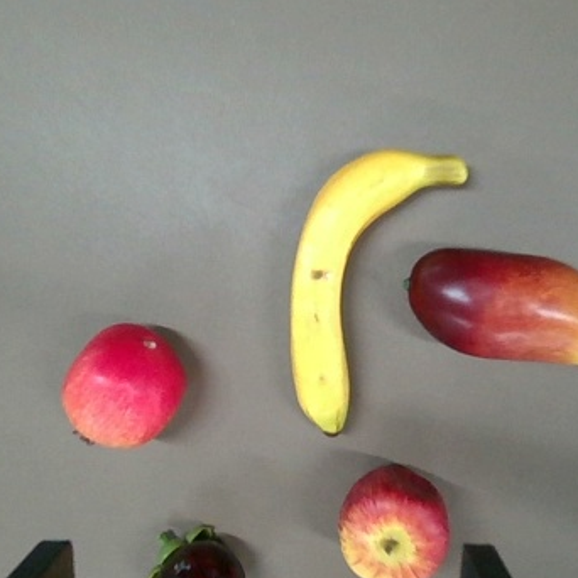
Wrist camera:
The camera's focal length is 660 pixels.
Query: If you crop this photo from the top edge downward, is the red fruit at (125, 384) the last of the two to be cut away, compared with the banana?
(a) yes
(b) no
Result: a
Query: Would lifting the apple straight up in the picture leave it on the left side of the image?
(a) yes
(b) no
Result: b
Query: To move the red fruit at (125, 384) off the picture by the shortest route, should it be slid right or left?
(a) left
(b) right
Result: a
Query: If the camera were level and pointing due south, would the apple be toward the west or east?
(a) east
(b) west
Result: b
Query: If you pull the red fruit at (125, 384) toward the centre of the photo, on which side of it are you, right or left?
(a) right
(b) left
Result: a
